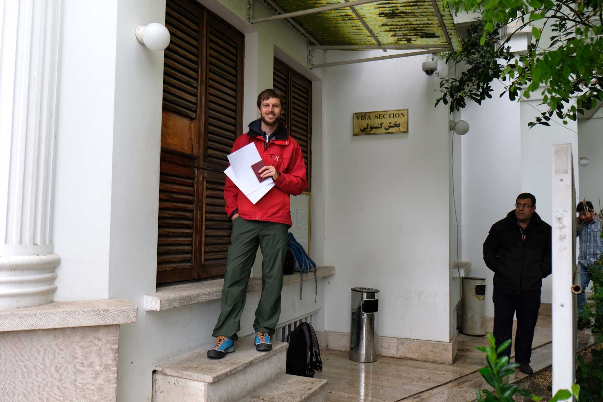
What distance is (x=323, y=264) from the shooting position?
5863mm

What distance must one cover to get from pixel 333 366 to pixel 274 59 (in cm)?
334

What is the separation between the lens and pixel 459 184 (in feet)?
25.0

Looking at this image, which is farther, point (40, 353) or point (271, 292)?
point (271, 292)

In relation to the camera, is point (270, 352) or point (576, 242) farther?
point (270, 352)

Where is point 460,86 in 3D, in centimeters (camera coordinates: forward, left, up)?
(494, -165, 119)

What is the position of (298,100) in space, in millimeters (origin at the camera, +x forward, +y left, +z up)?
(5676, 33, 1203)

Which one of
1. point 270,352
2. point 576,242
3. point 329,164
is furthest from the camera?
point 329,164

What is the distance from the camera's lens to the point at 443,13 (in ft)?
14.4

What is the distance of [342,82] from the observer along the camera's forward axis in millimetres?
5926

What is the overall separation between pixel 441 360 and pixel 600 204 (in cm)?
740

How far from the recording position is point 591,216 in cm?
630

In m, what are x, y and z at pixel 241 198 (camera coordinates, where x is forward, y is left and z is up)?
(3.47, 0.44, 0.02)

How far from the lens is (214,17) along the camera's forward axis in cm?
407

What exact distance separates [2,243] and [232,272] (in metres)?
1.45

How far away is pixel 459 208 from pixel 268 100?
4.98 m

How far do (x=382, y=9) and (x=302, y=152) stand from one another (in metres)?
1.91

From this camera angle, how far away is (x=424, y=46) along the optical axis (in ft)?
16.7

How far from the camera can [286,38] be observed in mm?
5094

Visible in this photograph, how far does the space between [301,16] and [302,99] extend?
1.08m

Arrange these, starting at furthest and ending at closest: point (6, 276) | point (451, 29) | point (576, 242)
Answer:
point (451, 29) > point (576, 242) > point (6, 276)

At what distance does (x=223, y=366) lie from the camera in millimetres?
3088

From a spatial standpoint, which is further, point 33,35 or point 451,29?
point 451,29
